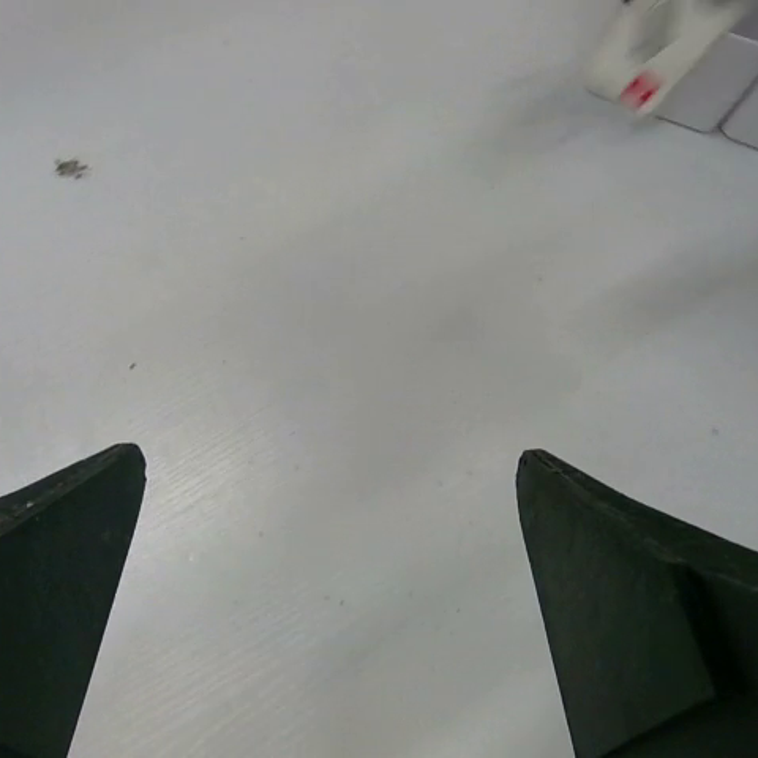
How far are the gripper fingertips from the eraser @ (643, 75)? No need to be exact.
The eraser @ (643, 75) is 37 cm away.
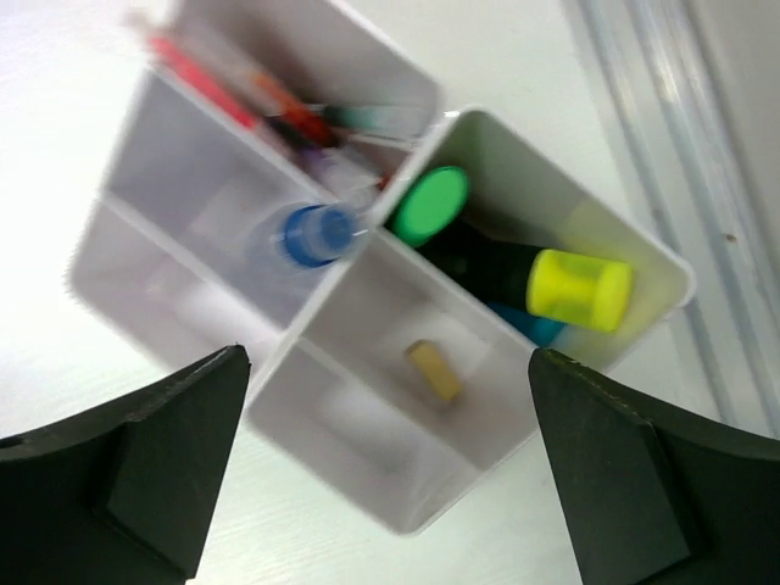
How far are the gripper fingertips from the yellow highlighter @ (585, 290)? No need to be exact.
The yellow highlighter @ (585, 290) is 8 cm away.
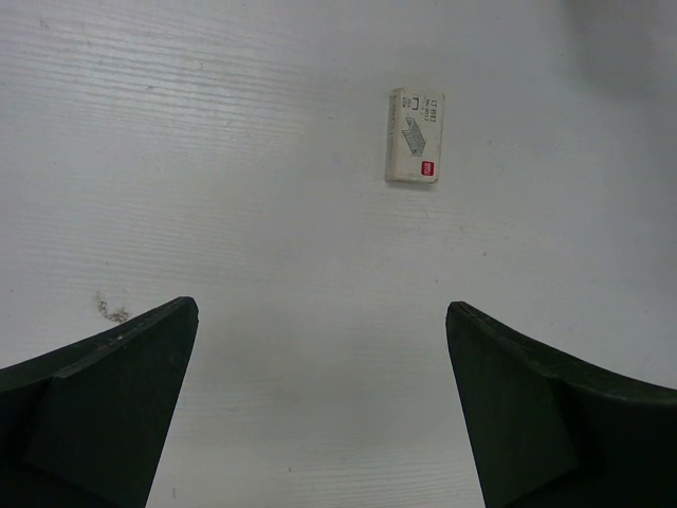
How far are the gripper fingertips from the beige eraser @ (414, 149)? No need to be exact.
The beige eraser @ (414, 149) is 14 cm away.
